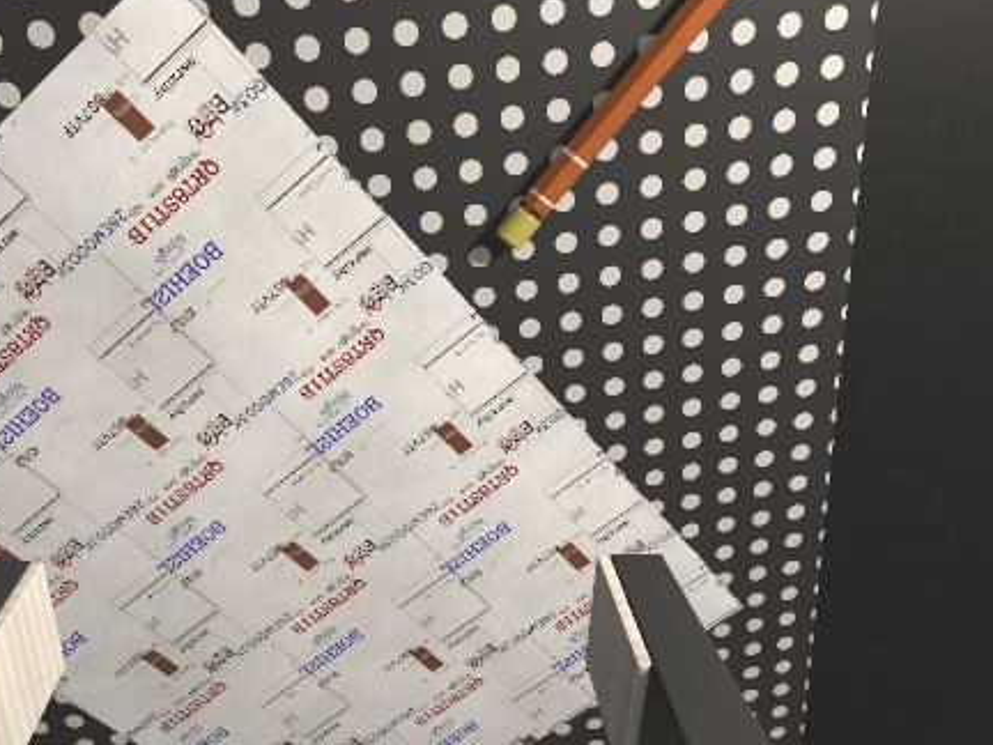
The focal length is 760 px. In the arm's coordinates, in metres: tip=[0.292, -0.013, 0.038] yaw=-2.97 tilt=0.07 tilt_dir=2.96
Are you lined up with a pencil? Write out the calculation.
Pencil: pixel (628, 95)
Spot straight below the gripper: (329, 292)
Gap right in the image ≈ 0.081 m
Gap up in the image ≈ 0.058 m
Image right, in the arm's axes = (cos(yaw), sin(yaw)) = (cos(-2.97), sin(-2.97)) = (-0.985, -0.171)
Image up, in the arm's axes = (-sin(yaw), cos(yaw)) = (0.171, -0.985)
Move = gap right × image right + gap up × image up = 0.081 × (-0.985, -0.171) + 0.058 × (0.171, -0.985) = (-0.070, -0.071) m
Goal = tip + move = (0.292, -0.013) + (-0.070, -0.071) = (0.222, -0.084) m
Distance to move = √((-0.070)² + (-0.071)²) = 0.100 m
Lined up (within 0.02 m)? 0.100 ≥ 0.02, so no
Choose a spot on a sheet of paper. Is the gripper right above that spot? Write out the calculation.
Sheet of paper: pixel (219, 424)
Spot straight below the gripper: (329, 292)
Gap right in the image ≈ -0.036 m
Gap up in the image ≈ -0.044 m
Image right, in the arm's axes = (cos(yaw), sin(yaw)) = (cos(-2.97), sin(-2.97)) = (-0.985, -0.171)
Image up, in the arm's axes = (-sin(yaw), cos(yaw)) = (0.171, -0.985)
Move = gap right × image right + gap up × image up = -0.036 × (-0.985, -0.171) + (-0.044) × (0.171, -0.985) = (0.028, 0.049) m
Goal = tip + move = (0.292, -0.013) + (0.028, 0.049) = (0.320, 0.036) m
Distance to move = √(0.028² + 0.049²) = 0.056 m
Lined up (within 0.02 m)? 0.056 ≥ 0.02, so no
